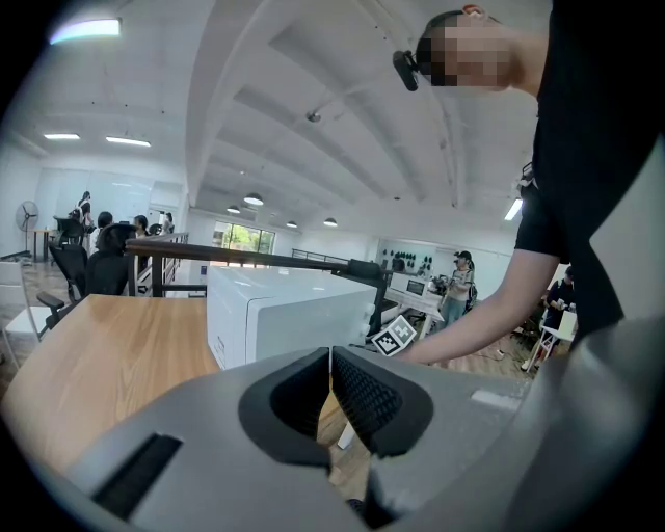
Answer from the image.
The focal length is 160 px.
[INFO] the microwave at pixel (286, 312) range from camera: 0.23 m
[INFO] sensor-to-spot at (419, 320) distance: 3.42 m
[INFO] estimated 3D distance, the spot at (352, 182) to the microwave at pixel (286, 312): 4.98 m
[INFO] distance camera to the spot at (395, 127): 2.12 m
